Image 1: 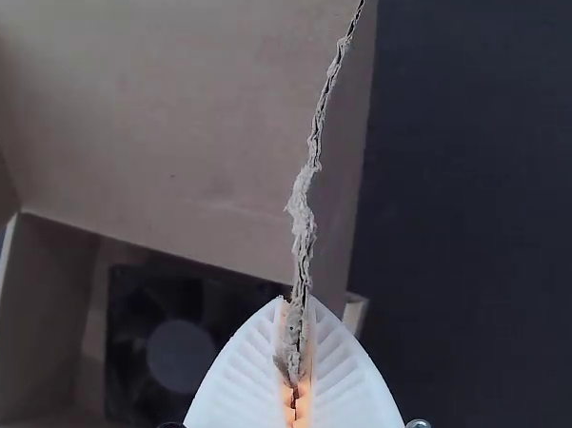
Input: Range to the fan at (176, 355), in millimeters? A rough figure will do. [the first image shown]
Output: roughly 261 millimetres
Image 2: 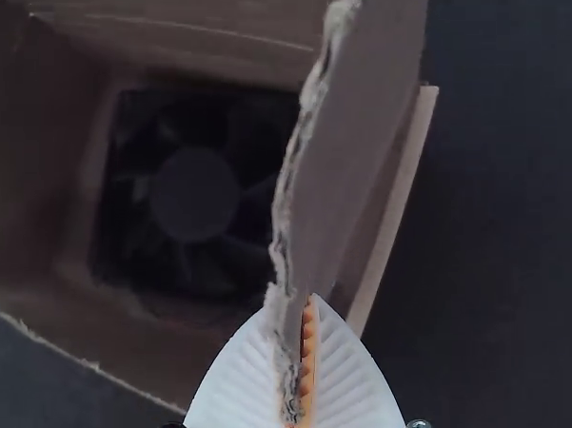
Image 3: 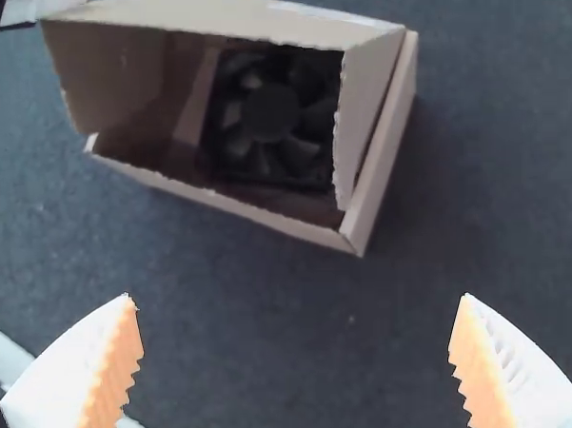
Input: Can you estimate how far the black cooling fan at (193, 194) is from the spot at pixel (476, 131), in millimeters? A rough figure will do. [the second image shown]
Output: roughly 136 millimetres
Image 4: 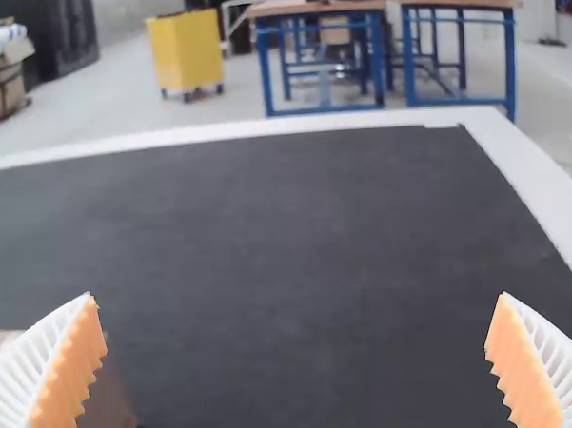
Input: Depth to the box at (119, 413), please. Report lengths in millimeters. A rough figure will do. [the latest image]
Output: roughly 322 millimetres
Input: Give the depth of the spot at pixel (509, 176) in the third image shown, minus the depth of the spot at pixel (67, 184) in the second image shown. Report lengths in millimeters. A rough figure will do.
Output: 81 millimetres
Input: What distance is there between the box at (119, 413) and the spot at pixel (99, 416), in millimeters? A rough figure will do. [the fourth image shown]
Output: roughly 34 millimetres
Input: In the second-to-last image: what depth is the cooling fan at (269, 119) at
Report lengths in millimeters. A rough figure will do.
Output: roughly 344 millimetres
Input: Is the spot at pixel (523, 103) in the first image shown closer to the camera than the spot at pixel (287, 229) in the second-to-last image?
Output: yes
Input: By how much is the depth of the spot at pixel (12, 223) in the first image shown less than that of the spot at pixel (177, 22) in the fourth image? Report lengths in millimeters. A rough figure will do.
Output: 4382 millimetres
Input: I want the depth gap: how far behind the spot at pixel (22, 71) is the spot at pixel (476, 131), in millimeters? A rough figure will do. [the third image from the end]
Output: roughly 38 millimetres
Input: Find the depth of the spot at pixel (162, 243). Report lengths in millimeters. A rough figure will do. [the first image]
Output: roughly 213 millimetres
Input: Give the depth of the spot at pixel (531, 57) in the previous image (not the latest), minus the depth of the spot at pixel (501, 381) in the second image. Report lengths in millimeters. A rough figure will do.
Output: 117 millimetres
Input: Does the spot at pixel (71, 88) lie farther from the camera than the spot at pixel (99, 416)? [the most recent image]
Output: yes
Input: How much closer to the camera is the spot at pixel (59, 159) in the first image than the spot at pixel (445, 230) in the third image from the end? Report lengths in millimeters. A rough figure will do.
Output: 32 millimetres
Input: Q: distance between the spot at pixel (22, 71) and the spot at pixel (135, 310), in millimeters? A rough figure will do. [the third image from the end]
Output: roughly 134 millimetres
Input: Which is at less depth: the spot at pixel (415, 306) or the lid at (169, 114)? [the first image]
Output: the lid at (169, 114)
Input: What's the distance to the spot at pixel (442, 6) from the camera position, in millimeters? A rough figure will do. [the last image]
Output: roughly 3109 millimetres
